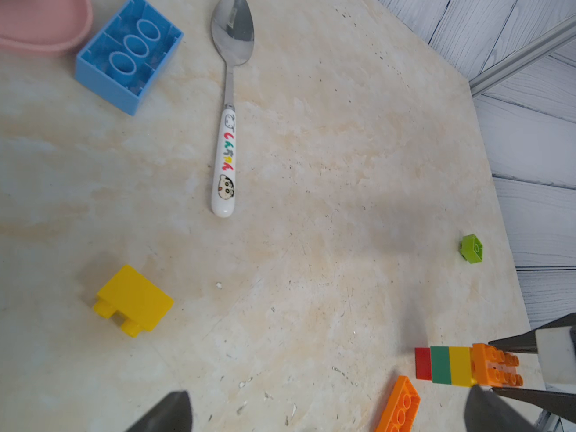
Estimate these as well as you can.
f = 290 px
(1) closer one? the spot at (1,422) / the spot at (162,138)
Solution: The spot at (1,422)
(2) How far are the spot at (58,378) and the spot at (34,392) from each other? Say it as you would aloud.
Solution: One centimetre
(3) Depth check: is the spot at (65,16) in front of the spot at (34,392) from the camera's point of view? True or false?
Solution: False
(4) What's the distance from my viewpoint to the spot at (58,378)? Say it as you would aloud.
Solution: Fifteen centimetres
